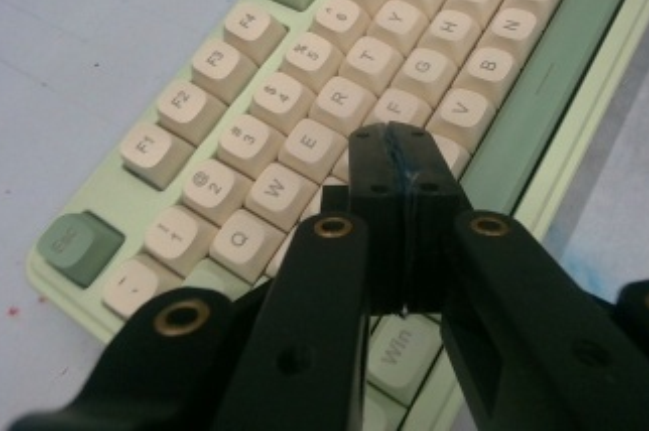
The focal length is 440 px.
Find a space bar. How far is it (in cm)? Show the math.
Location: (496, 174)
Endpoints: (529, 62), (575, 87)
Size in pixels = sqrt((575 - 529)^2 + (87 - 62)^2) = 52 px
Physical size: about 1.7 cm
Depth = focal length * physical size / size in pixels = 440 * 1.7 / 52 = 14.4 cm
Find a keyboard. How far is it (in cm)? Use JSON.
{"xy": [470, 43], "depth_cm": 15.2}
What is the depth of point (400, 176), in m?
0.091
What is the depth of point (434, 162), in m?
0.096
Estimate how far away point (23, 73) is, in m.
0.222
